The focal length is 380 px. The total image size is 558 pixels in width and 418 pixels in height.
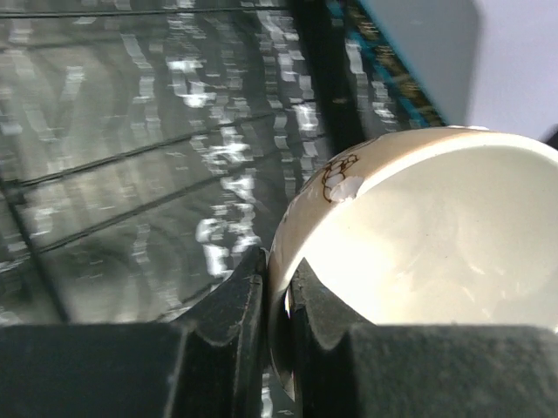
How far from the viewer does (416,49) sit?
1.635ft

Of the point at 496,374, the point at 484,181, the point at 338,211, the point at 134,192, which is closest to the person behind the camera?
the point at 496,374

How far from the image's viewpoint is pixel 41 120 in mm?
236

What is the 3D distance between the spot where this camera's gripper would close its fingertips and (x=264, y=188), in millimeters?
210

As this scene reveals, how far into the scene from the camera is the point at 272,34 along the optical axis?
1.242ft

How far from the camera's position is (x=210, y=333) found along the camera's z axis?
70mm

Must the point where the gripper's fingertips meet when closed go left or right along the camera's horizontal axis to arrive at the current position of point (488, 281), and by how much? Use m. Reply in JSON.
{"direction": "right", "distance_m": 0.090}

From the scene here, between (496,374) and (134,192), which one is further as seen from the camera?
(134,192)

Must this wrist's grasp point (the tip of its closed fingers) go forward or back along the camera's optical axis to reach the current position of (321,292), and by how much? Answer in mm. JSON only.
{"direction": "back", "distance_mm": 50}

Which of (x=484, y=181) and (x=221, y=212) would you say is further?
(x=221, y=212)

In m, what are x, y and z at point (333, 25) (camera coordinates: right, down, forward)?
(0.050, -0.167, 0.342)

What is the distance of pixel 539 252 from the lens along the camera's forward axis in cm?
14.4

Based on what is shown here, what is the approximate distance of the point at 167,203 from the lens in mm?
289

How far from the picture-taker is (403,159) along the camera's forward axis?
0.334 feet

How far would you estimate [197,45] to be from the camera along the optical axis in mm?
318

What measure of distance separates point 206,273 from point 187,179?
0.253 feet

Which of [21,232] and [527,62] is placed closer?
[21,232]

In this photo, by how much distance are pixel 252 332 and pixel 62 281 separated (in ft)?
0.66

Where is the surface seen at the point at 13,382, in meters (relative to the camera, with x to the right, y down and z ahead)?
(-0.022, 0.014, 0.030)

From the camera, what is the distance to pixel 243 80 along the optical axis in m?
0.35

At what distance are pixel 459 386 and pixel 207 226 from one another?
29.0 cm

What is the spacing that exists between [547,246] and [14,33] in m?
0.30

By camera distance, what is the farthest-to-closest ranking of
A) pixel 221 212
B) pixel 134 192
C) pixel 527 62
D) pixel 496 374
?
pixel 527 62 > pixel 221 212 > pixel 134 192 > pixel 496 374

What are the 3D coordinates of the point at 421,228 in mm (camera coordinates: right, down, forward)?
(63, 9, 165)

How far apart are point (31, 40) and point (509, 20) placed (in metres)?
0.73

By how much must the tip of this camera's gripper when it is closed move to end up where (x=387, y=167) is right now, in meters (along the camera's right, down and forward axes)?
(0.030, -0.030, -0.047)

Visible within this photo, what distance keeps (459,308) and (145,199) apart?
216 millimetres
